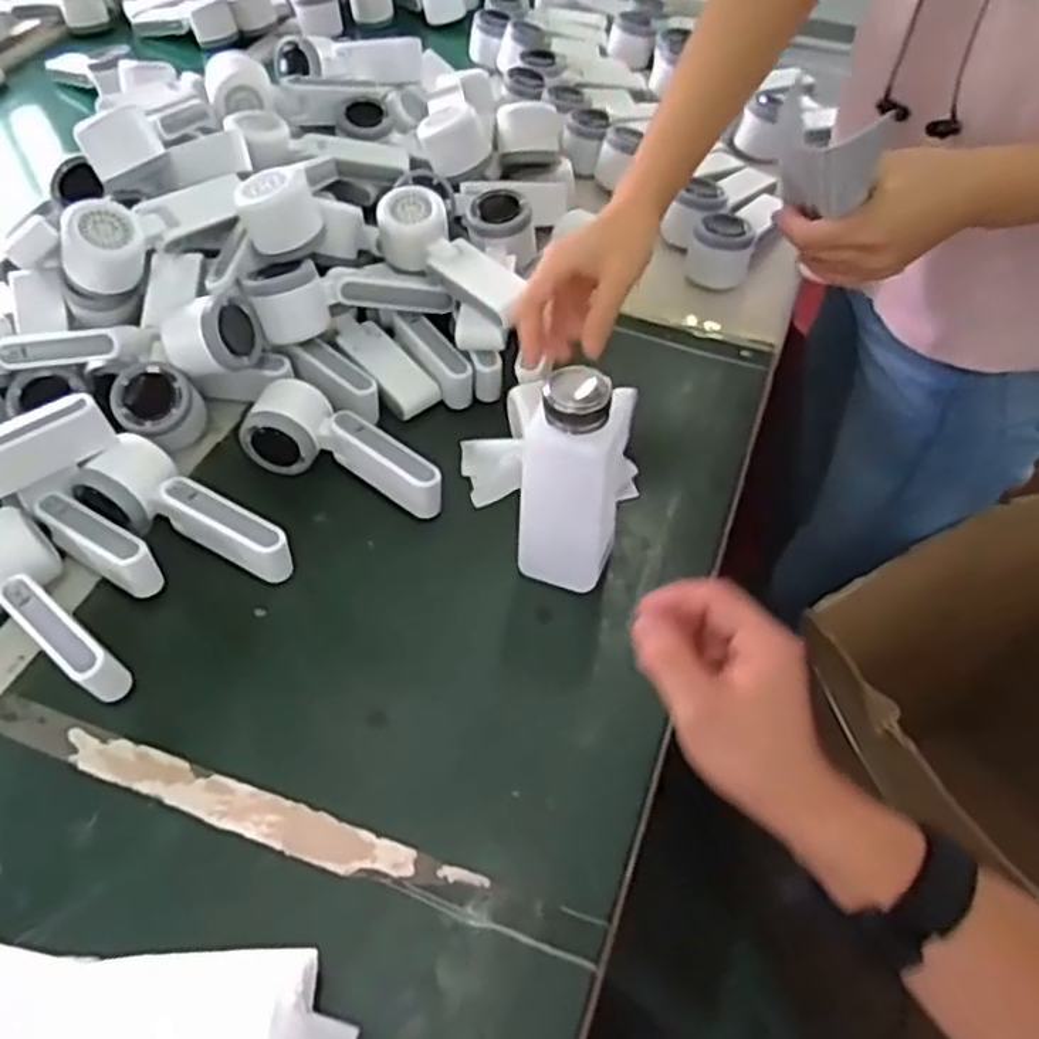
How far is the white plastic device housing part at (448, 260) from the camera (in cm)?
70.7
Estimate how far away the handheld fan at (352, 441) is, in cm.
65.6
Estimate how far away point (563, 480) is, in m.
0.536
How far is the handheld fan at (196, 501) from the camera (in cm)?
61.3
